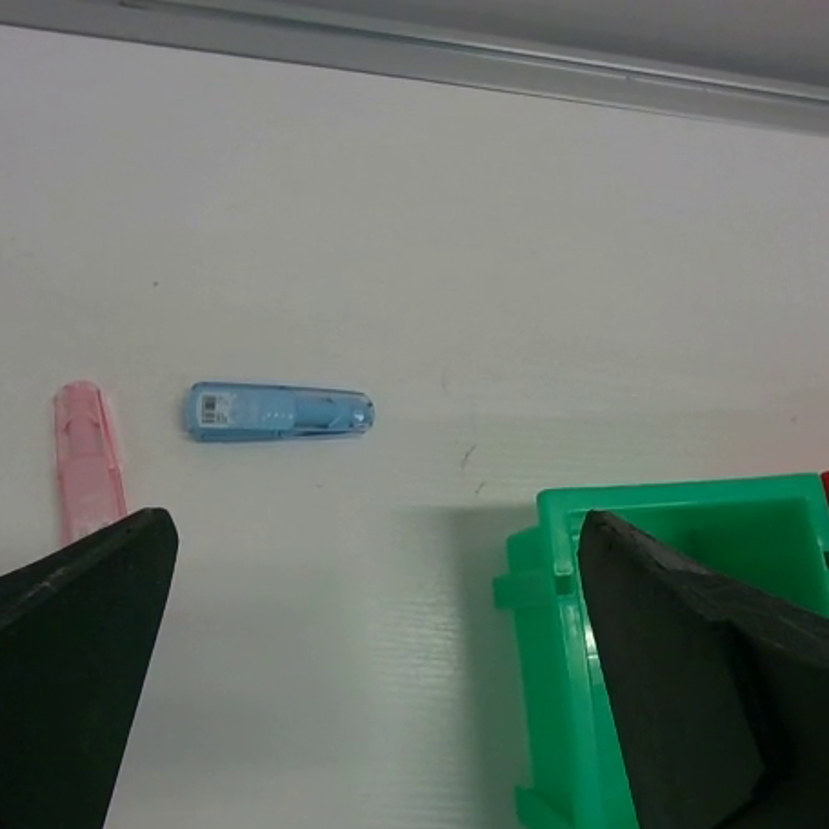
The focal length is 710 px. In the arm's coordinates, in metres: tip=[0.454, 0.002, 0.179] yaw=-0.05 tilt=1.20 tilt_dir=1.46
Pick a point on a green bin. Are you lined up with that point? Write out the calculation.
Green bin: at (762, 531)
Going straight down, the gripper lands at: (332, 600)
Offset right in the image: about 0.179 m
Offset up in the image: about 0.025 m
Image right, in the arm's axes = (cos(yaw), sin(yaw)) = (cos(-0.05), sin(-0.05)) = (0.999, -0.050)
Image up, in the arm's axes = (-sin(yaw), cos(yaw)) = (0.050, 0.999)
Move = offset right * image right + offset up * image up = 0.179 * (0.999, -0.050) + 0.025 * (0.050, 0.999) = (0.180, 0.016) m
New position = tip + move = (0.454, 0.002) + (0.180, 0.016) = (0.634, 0.018) m
Distance to move = sqrt(0.180^2 + 0.016^2) = 0.181 m
Lined up (within 0.02 m)? 0.181 >= 0.02, so no
